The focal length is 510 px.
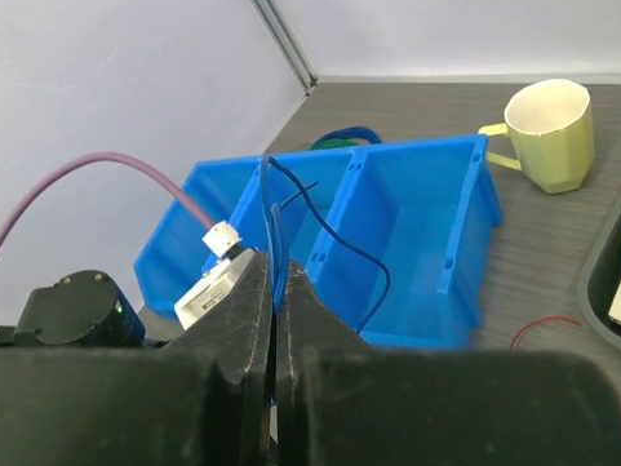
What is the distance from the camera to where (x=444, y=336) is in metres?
0.476

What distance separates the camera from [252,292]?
11.1cm

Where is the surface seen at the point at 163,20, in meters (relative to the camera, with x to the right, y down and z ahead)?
(-0.246, -0.355, 0.814)

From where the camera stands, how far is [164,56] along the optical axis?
83.0 centimetres

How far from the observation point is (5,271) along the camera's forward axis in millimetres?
725

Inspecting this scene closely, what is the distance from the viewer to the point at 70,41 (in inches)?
28.28

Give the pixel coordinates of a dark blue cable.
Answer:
[322,222]

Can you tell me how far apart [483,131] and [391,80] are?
0.363 meters

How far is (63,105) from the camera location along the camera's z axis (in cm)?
73.2

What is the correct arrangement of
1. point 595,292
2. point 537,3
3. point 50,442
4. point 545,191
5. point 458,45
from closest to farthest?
point 50,442 < point 595,292 < point 545,191 < point 537,3 < point 458,45

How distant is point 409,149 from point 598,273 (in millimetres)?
235

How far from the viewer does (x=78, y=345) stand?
0.952 feet

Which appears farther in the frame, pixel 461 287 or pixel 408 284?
pixel 408 284

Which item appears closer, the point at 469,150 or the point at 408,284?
the point at 469,150

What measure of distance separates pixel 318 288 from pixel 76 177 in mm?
466

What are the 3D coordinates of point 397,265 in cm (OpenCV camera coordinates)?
(10.7, 4.0, 63.9)

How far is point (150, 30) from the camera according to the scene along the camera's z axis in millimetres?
802

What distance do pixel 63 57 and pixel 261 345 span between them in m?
0.779
